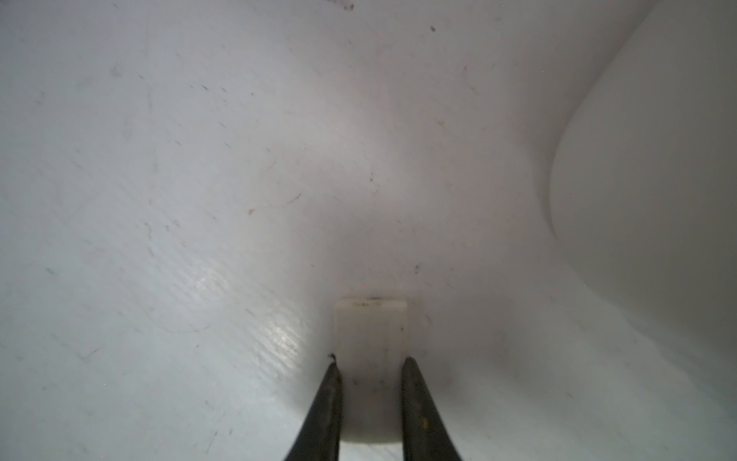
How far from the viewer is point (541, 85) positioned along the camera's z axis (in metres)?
0.09

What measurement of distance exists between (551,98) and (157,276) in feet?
0.49

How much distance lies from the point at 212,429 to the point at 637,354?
0.521 feet

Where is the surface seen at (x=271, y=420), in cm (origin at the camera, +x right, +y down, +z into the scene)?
(-3.6, 6.9, 9.7)

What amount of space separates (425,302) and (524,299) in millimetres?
36

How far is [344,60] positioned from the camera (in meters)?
0.09

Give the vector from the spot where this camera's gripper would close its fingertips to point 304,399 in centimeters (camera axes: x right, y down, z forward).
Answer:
(-2.4, 1.1, 0.2)

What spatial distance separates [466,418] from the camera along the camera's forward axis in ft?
0.32

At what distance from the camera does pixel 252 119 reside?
0.09m

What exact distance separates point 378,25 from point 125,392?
15.3cm

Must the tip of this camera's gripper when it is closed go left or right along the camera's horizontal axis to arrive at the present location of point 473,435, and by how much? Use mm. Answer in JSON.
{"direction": "right", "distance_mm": 40}

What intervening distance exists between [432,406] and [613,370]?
0.07m

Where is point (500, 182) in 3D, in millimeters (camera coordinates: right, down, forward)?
(47, -14, 90)

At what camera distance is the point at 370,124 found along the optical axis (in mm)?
89

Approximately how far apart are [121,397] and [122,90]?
0.339 ft

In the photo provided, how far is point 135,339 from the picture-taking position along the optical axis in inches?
3.71

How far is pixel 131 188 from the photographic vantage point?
0.09 metres

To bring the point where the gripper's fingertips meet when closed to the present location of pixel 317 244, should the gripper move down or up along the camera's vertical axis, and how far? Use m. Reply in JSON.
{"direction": "up", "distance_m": 0.044}

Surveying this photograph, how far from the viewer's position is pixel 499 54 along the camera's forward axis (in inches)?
3.41

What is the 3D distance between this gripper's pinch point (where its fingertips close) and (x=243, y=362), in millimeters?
46

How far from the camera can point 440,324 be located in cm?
9.4

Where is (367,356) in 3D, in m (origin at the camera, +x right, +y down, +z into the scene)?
(0.000, 0.042, 0.089)
